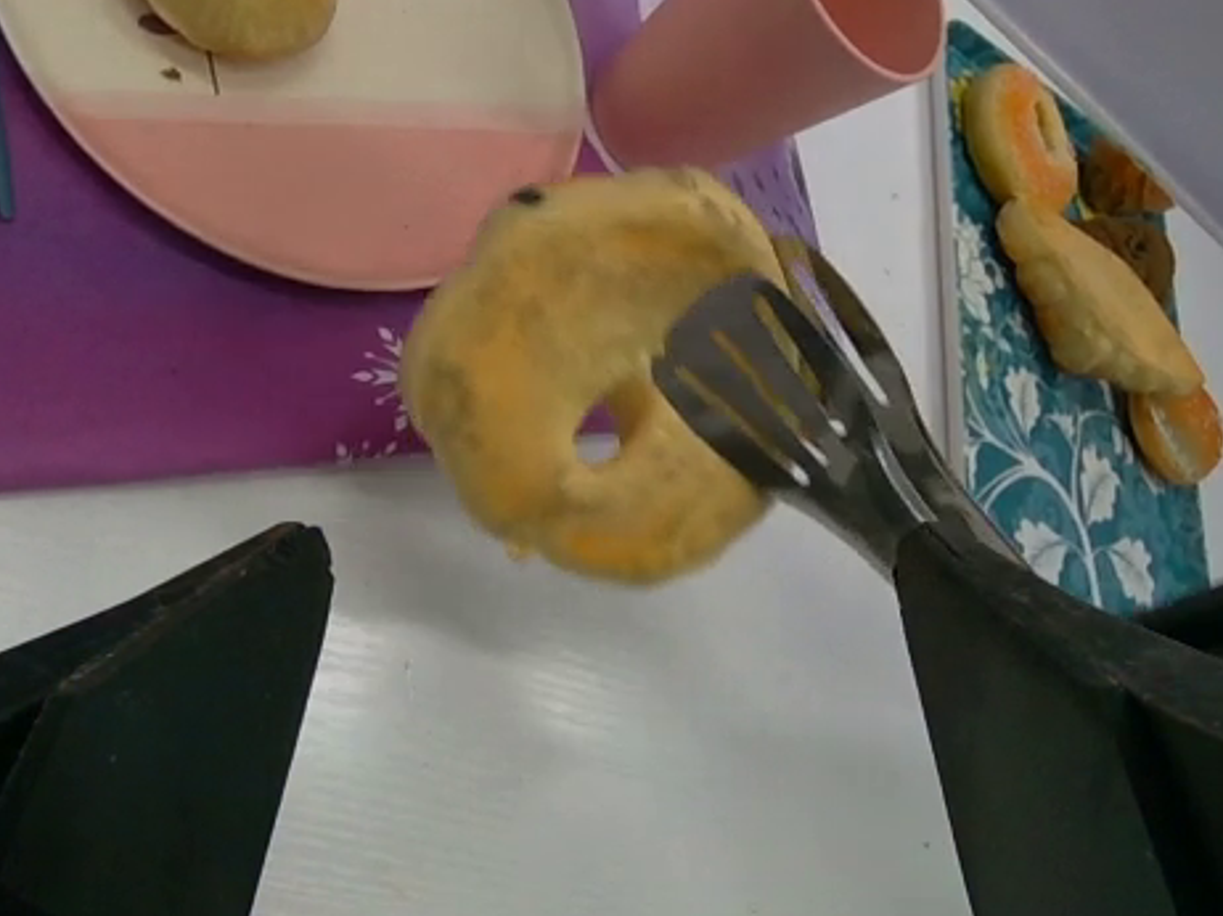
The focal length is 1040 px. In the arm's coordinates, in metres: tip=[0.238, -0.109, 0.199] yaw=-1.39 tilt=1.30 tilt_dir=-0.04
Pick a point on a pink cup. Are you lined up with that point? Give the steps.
Pink cup: at (808, 17)
Going straight down, the gripper lands at: (212, 661)
Error right in the image: about 0.123 m
Error up in the image: about 0.201 m
Image right, in the arm's axes = (cos(yaw), sin(yaw)) = (cos(-1.39), sin(-1.39)) = (0.180, -0.984)
Image up, in the arm's axes = (-sin(yaw), cos(yaw)) = (0.984, 0.180)
Move = error right * image right + error up * image up = 0.123 * (0.180, -0.984) + 0.201 * (0.984, 0.180) = (0.220, -0.085) m
New position = tip + move = (0.238, -0.109) + (0.220, -0.085) = (0.458, -0.194) m
Length of the move = sqrt(0.220^2 + (-0.085)^2) = 0.236 m
Lined up (within 0.02 m)? 0.236 >= 0.02, so no
